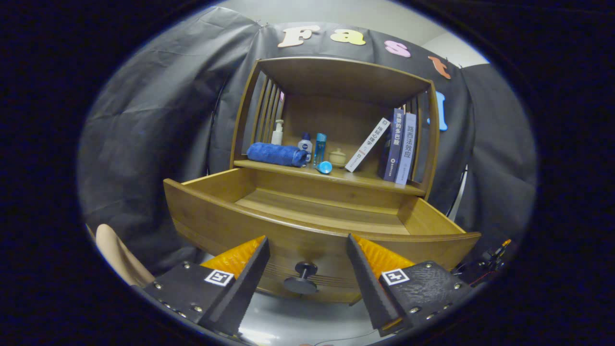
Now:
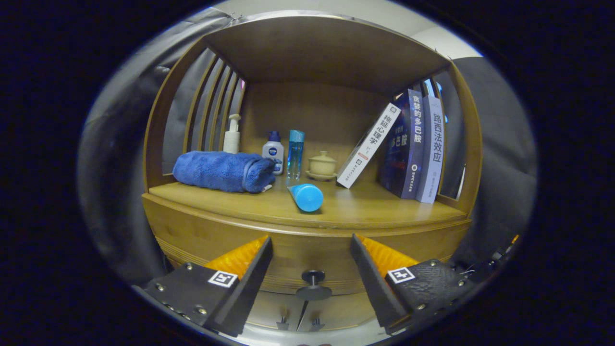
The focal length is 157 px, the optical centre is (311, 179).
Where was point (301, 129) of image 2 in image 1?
[324, 132]
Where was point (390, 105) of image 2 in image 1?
[383, 119]
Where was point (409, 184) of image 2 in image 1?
[389, 171]
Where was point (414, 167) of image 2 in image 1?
[392, 160]
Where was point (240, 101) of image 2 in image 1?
[282, 109]
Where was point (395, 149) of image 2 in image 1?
[386, 148]
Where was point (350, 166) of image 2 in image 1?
[353, 158]
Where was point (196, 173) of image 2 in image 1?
[265, 154]
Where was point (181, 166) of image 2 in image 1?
[254, 150]
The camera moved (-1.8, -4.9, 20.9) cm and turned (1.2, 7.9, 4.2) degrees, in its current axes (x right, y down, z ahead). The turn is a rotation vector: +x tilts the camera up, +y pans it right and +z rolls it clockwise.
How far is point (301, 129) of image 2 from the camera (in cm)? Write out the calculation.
Match in image 1: (324, 132)
Lens distortion: too large to triangulate
Depth by eye ≈ 47.0 cm
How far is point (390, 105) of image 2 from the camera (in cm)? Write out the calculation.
Match in image 1: (383, 119)
Lens distortion: too large to triangulate
Depth by eye ≈ 28.6 cm
